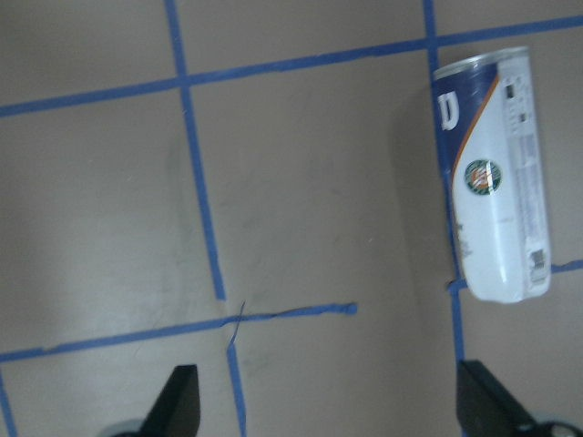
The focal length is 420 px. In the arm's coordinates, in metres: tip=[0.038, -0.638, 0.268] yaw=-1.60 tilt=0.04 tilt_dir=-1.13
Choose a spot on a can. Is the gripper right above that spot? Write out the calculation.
Can: pixel (488, 145)
Going straight down, the gripper lands at: (298, 254)
Error right in the picture ≈ 0.158 m
Error up in the picture ≈ 0.101 m
Picture right, in the arm's axes = (cos(yaw), sin(yaw)) = (cos(-1.60), sin(-1.60)) = (-0.029, -1.000)
Picture up, in the arm's axes = (-sin(yaw), cos(yaw)) = (1.000, -0.029)
Move = error right * picture right + error up * picture up = 0.158 * (-0.029, -1.000) + 0.101 * (1.000, -0.029) = (0.096, -0.161) m
Goal = tip + move = (0.038, -0.638) + (0.096, -0.161) = (0.134, -0.799) m
Length of the move = sqrt(0.096^2 + (-0.161)^2) = 0.187 m
Lined up (within 0.02 m)? 0.187 >= 0.02, so no
